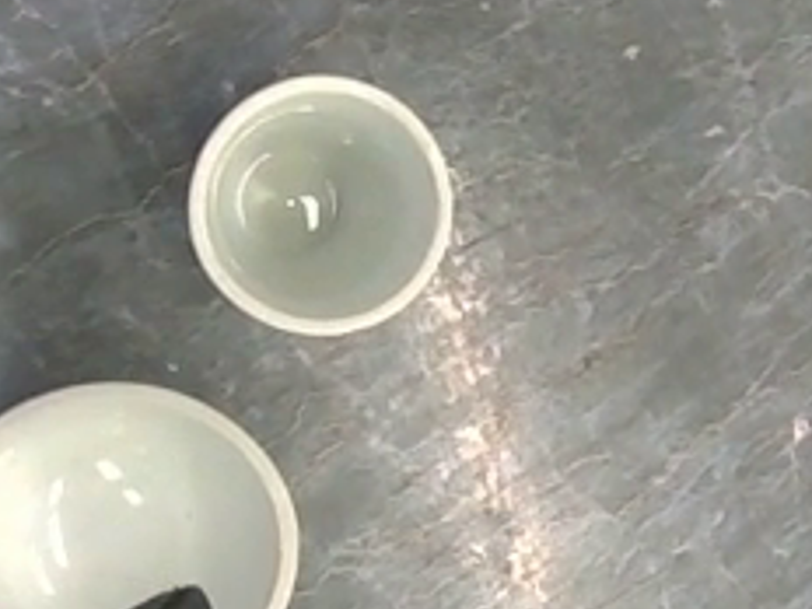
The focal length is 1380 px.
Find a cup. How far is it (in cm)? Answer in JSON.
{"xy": [320, 180], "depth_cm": 27.2}
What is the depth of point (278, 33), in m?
0.266
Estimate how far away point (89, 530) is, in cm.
25.7
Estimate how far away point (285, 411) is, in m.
0.280
